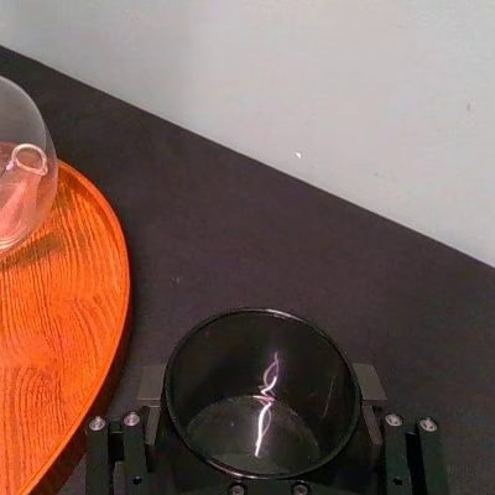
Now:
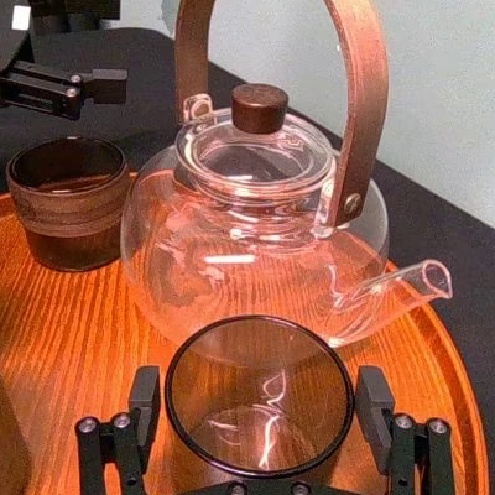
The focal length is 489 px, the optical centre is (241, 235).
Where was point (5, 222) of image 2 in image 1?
out of view
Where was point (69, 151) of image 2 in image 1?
out of view
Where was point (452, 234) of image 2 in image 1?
[159, 145]
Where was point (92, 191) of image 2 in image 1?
out of view
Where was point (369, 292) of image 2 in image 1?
[8, 190]
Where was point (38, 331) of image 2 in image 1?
out of view
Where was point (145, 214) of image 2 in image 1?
out of view
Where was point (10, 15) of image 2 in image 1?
out of view
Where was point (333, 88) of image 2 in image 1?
[54, 27]
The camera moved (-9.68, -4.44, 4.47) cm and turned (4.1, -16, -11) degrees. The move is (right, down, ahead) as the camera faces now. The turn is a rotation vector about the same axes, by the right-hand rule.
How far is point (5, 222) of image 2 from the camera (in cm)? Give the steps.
Same point in image 1: out of view, so can't triangulate
Depth ≈ 34.0 cm
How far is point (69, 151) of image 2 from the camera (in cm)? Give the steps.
Same point in image 1: out of view, so can't triangulate
Depth ≈ 32.3 cm
